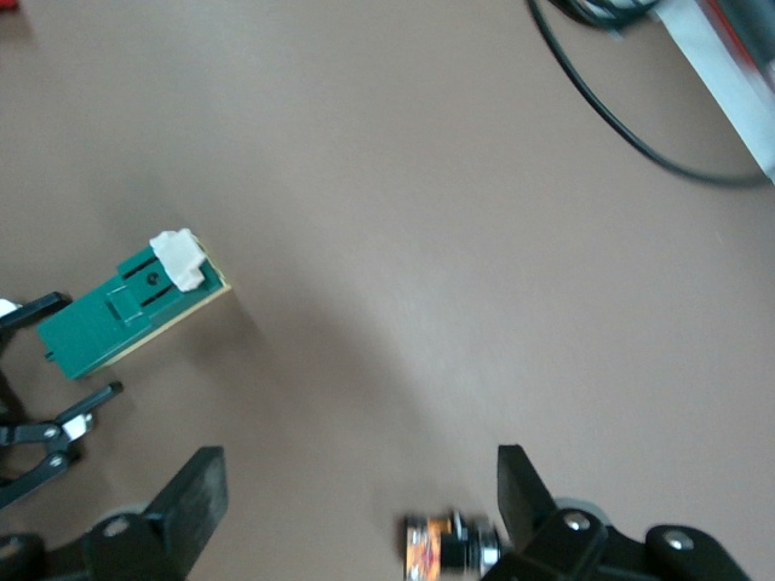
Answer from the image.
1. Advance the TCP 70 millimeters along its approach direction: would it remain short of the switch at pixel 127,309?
yes
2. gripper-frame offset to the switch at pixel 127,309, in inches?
6.5 inches left, 1.2 inches up, 6.2 inches forward
